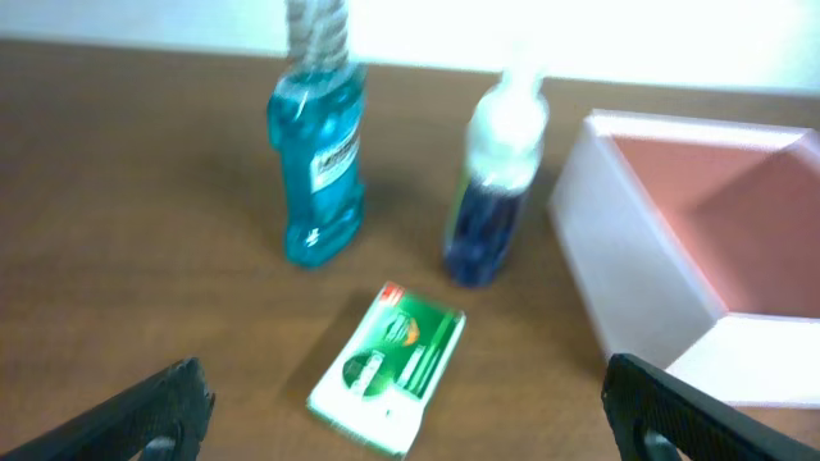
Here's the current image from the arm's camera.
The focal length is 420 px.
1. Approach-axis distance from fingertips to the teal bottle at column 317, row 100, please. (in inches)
6.6 inches
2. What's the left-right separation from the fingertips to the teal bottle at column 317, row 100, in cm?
Left 5.2 centimetres
